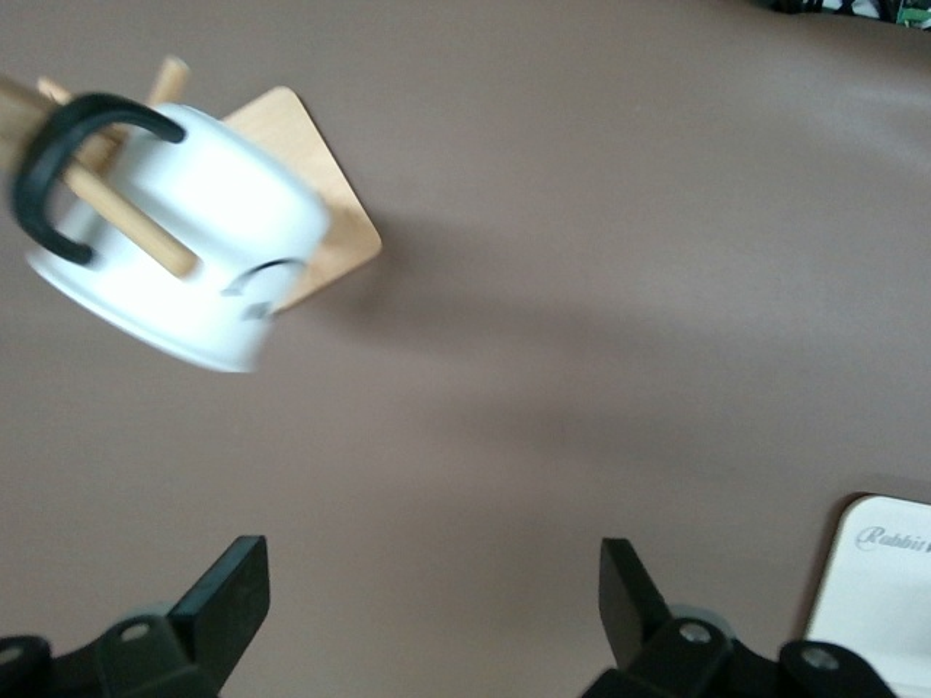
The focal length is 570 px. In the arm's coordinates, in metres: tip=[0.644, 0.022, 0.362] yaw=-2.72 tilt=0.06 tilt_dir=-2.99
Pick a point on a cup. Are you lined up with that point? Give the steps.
Cup: at (253, 224)
Going straight down, the gripper lands at: (436, 381)
Gap right in the image ≈ -0.072 m
Gap up in the image ≈ 0.109 m
Image right, in the arm's axes = (cos(yaw), sin(yaw)) = (cos(-2.72), sin(-2.72)) = (-0.912, -0.409)
Image up, in the arm's axes = (-sin(yaw), cos(yaw)) = (0.409, -0.912)
Move = gap right * image right + gap up * image up = -0.072 * (-0.912, -0.409) + 0.109 * (0.409, -0.912) = (0.110, -0.070) m
Goal = tip + move = (0.644, 0.022) + (0.110, -0.070) = (0.754, -0.048) m
Length of the move = sqrt(0.110^2 + (-0.070)^2) = 0.130 m
Lined up (within 0.02 m)? 0.130 >= 0.02, so no
